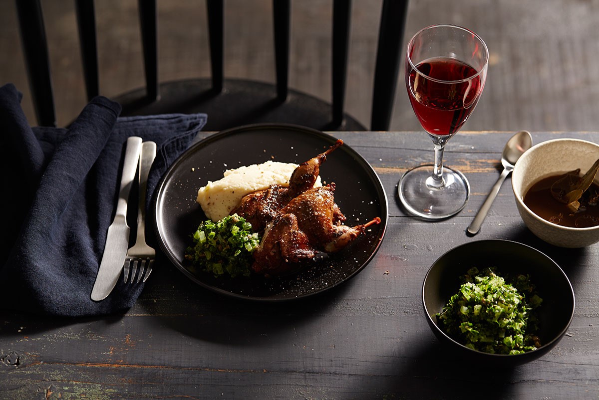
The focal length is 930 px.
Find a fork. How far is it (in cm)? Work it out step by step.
Position in the image: (141, 247)
Opposite edges: (137, 281), (148, 142)
Span in the image = √((148 − 137)² + (281 − 142)²) = 139 px
Actual span ≈ 15.7 cm
Depth = focal length × actual span / span in the image = 930 × 15.7 / 139 = 105.0 cm
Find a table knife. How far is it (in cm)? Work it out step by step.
Position in the image: (117, 227)
Opposite edges: (103, 299), (135, 136)
Span in the image = √((135 − 103)² + (299 − 136)²) = 166 px
Actual span ≈ 18.8 cm
Depth = focal length × actual span / span in the image = 930 × 18.8 / 166 = 105.3 cm
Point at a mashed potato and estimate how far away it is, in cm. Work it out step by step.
Position in the image: (241, 186)
Opposite edges: (199, 204), (296, 164)
Span in the image = √((296 − 199)² + (204 − 164)²) = 105 px
Actual span ≈ 12.1 cm
Depth = focal length × actual span / span in the image = 930 × 12.1 / 105 = 107.2 cm
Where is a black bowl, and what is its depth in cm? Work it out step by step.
Position in the image: (505, 264)
Opposite edges: (425, 277), (573, 307)
Span in the image = √((573 − 425)² + (307 − 277)²) = 151 px
Actual span ≈ 15.8 cm
Depth = focal length × actual span / span in the image = 930 × 15.8 / 151 = 97.3 cm
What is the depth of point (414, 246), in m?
1.07
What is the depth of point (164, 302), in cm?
102.2
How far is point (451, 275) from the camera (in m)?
0.99
